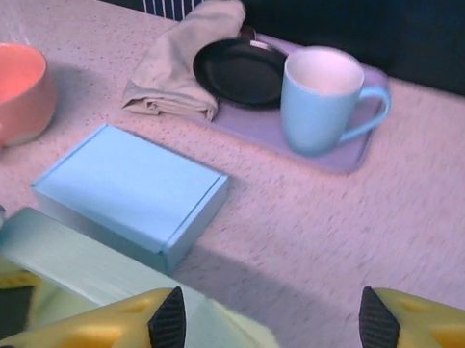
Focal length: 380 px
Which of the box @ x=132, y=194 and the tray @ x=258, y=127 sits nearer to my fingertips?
box
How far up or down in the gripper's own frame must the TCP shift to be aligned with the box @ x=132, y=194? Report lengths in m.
down by 0.104
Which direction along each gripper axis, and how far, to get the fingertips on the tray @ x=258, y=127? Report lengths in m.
left by 0.014 / down by 0.092 / forward by 0.377
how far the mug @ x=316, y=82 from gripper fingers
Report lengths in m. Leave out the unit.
0.356
